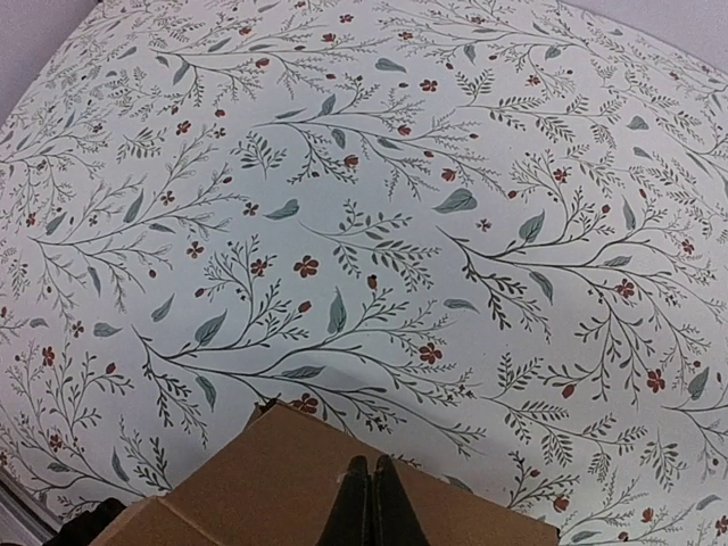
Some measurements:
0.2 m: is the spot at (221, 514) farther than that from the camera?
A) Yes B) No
B
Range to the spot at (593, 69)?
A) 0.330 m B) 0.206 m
A
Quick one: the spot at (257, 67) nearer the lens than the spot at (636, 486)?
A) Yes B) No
B
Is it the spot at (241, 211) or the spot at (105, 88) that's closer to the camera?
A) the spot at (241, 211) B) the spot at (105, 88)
A
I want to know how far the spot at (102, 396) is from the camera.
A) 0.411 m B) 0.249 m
B
